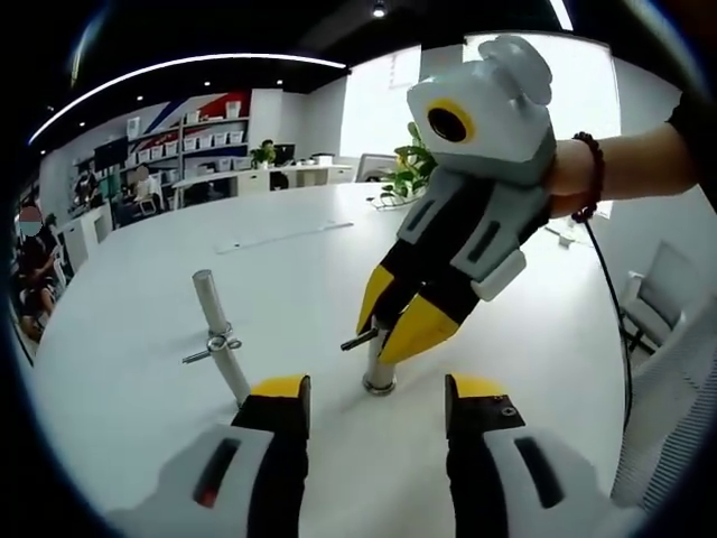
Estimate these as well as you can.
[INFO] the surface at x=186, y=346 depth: 7 in
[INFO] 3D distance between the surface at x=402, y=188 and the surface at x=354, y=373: 23 in
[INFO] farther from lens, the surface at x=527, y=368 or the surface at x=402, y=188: the surface at x=402, y=188
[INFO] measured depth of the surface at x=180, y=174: 129 in
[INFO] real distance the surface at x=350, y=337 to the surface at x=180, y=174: 207 in
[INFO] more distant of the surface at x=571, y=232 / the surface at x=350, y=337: the surface at x=571, y=232
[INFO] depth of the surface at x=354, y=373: 7 in
